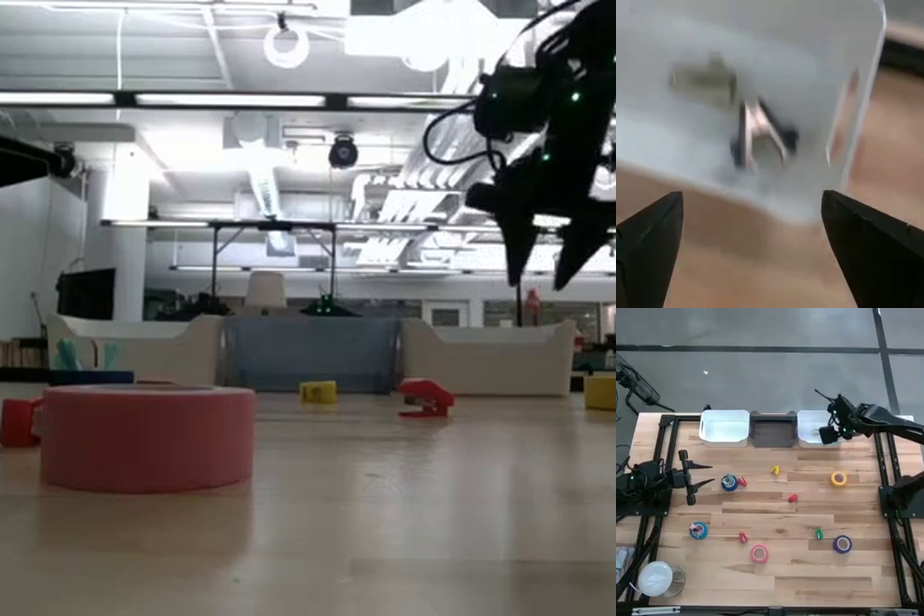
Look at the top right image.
how far do I still have to push forward to be even with the dark stapler remover at (749, 128)
Give it in centimetres. Return JSON. Answer: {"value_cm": 11}
